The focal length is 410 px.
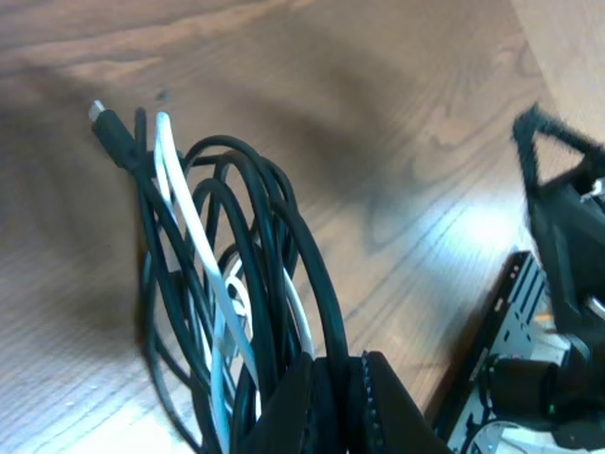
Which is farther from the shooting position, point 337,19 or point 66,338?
point 337,19

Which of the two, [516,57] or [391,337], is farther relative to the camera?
[516,57]

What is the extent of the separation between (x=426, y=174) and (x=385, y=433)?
1.362 ft

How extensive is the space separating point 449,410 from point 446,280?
131mm

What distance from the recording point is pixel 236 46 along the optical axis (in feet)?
1.068

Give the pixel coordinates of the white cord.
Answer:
(178, 189)

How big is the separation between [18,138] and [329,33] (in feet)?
0.904

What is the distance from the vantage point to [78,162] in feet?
0.815

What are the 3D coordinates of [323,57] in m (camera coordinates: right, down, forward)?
(0.020, -0.157, 0.379)

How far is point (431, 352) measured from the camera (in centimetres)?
40.3

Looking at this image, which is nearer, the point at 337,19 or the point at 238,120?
the point at 238,120

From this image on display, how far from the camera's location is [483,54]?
0.576m

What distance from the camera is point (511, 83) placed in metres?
0.617

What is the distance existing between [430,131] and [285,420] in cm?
45.0

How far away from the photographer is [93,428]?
231 millimetres

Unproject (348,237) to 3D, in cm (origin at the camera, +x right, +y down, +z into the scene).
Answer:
(4.2, 1.0, 36.2)

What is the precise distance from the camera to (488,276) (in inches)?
19.16

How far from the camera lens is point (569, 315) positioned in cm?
18.9
